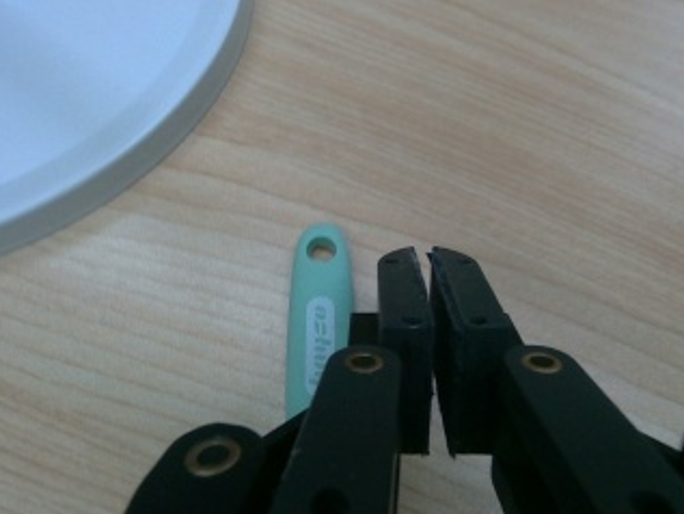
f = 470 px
Of the surface at column 242, row 398 and the surface at column 540, row 59, which has the smaller depth? surface at column 242, row 398
Of the surface at column 493, row 325 and the mint-green utensil at column 318, row 316, which has the smaller depth? surface at column 493, row 325
Of the surface at column 667, row 52 and the surface at column 223, row 273, which has the smaller depth? surface at column 223, row 273
the surface at column 462, row 165 further than 30 cm from cam
Reply YES or NO. NO
How far does the surface at column 11, row 50 lie from the point of view of this shot (centimeters)? 15.1
In three-dimensional space, how far apart are the surface at column 667, row 52 and the mint-green utensil at column 318, row 316 (centimeters)? 16.1
